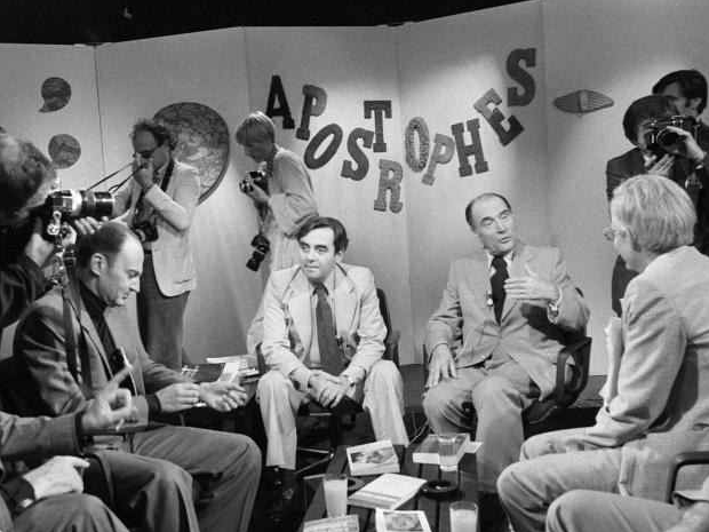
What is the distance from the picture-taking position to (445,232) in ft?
19.8

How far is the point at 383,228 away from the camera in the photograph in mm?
6103

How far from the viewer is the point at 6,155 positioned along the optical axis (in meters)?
2.73

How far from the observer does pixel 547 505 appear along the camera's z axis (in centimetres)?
264

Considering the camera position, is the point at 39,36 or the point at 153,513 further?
the point at 39,36

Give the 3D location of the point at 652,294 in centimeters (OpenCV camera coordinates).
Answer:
(83, 8, 246)

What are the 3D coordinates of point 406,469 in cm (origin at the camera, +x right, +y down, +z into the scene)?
(18, 69, 293)

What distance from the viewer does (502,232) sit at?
4.05 meters

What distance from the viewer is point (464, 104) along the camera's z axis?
5.88m

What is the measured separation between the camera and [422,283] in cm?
613

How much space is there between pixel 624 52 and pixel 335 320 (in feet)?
8.90

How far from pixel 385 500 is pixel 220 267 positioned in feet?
12.4

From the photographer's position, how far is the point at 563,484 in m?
2.62

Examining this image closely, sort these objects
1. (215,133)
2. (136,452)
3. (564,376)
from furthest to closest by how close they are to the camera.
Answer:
(215,133) → (564,376) → (136,452)

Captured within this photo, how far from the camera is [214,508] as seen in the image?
3.11m

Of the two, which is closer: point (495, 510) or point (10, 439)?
point (10, 439)

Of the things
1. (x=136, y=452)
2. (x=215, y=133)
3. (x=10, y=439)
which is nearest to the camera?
(x=10, y=439)

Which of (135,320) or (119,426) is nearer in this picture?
(119,426)

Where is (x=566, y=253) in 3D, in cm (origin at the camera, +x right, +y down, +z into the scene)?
(136, -8, 565)

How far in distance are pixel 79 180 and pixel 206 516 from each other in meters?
3.56

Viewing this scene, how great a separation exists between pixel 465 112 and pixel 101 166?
8.35 ft

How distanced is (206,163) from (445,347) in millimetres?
2719

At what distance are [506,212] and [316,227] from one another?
0.88 m
